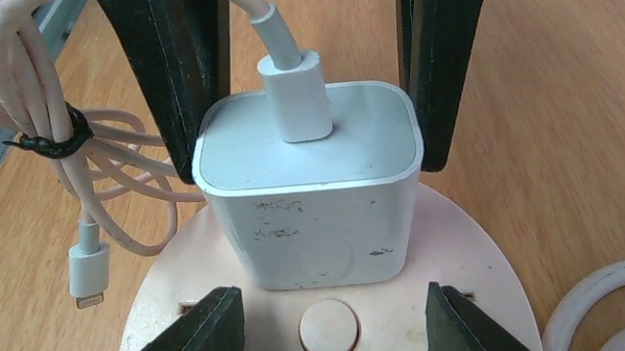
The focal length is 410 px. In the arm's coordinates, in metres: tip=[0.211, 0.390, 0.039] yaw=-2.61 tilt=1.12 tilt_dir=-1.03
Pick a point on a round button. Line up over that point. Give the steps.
Round button: at (328, 327)
Where the gripper would land: (333, 319)
Offset right in the image ≈ -0.001 m
Offset up in the image ≈ -0.002 m
Image right, in the arm's axes = (cos(yaw), sin(yaw)) = (cos(-2.61), sin(-2.61)) = (-0.862, -0.507)
Image up, in the arm's axes = (-sin(yaw), cos(yaw)) = (0.507, -0.862)
Move = offset right × image right + offset up × image up = -0.001 × (-0.862, -0.507) + (-0.002) × (0.507, -0.862) = (0.000, 0.002) m
Goal = tip + move = (0.211, 0.390) + (0.000, 0.002) = (0.211, 0.392) m
Distance to move = √(0.000² + 0.002²) = 0.002 m
Lined up before the move (within 0.02 m)? 0.002 < 0.02, so yes
